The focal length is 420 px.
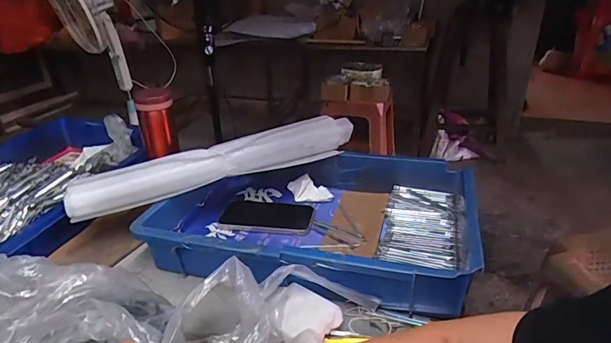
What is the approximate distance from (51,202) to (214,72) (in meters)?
1.44

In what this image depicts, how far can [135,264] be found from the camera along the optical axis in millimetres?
578

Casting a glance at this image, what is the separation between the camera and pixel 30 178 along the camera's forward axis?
64.4 centimetres

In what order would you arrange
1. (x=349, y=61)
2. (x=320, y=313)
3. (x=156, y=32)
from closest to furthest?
(x=320, y=313), (x=349, y=61), (x=156, y=32)

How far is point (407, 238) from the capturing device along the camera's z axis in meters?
0.58

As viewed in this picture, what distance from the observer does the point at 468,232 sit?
579 mm

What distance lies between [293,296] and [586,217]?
4.828 ft

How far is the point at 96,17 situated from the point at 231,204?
48.78 inches

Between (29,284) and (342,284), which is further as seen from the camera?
(342,284)

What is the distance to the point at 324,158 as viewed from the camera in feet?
2.18

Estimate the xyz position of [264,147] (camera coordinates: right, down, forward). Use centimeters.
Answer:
(-6.2, -3.7, 62.2)

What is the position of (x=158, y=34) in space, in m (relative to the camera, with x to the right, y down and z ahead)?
(-0.678, -0.630, 1.913)

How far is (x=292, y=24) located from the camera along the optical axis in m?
1.74

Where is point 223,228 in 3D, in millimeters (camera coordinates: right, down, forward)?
(-125, 87, 635)

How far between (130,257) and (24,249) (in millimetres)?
130

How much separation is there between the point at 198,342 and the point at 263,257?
11.5 centimetres

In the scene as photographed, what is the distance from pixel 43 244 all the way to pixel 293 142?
0.37m

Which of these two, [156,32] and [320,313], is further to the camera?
[156,32]

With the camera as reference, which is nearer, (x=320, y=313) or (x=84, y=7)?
(x=320, y=313)

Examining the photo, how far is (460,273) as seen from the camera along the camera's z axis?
1.393 feet

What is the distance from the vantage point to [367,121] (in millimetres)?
1666

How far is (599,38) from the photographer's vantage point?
2098 mm

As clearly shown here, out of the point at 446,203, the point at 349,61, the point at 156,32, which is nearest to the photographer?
the point at 446,203
